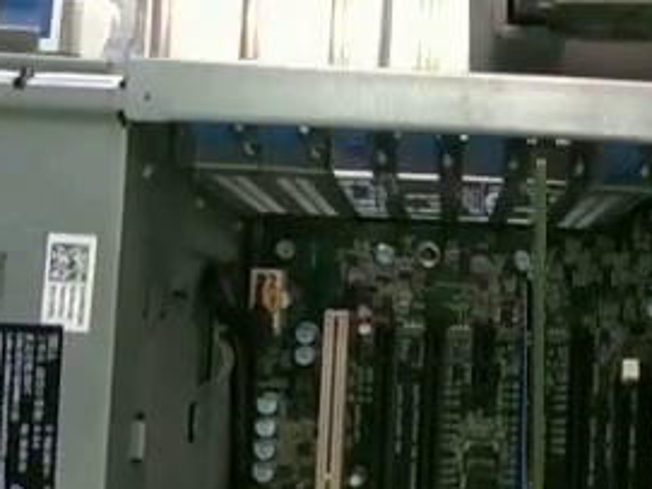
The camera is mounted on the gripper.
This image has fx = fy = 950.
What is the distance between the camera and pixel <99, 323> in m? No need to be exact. 0.26
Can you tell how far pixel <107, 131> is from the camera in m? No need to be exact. 0.27
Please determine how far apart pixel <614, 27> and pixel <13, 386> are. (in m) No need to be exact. 0.26
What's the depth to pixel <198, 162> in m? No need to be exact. 0.30
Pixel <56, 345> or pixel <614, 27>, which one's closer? pixel <56, 345>
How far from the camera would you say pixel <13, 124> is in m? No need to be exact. 0.27
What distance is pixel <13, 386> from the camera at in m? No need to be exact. 0.26
